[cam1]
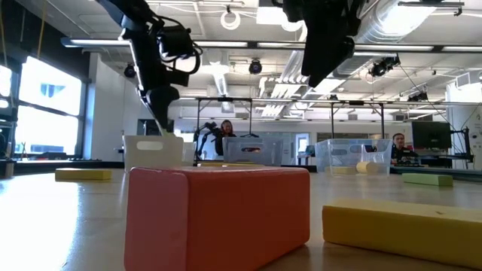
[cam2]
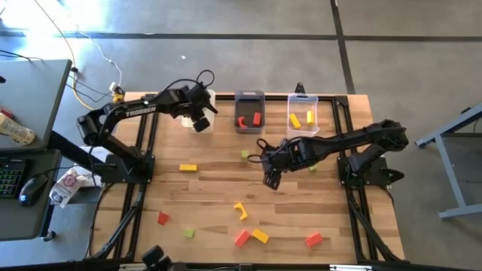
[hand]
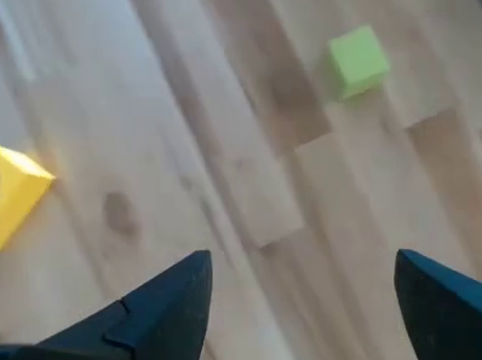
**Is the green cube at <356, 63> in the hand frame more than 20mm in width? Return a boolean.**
true

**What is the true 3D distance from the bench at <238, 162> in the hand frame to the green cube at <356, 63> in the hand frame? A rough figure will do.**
97mm

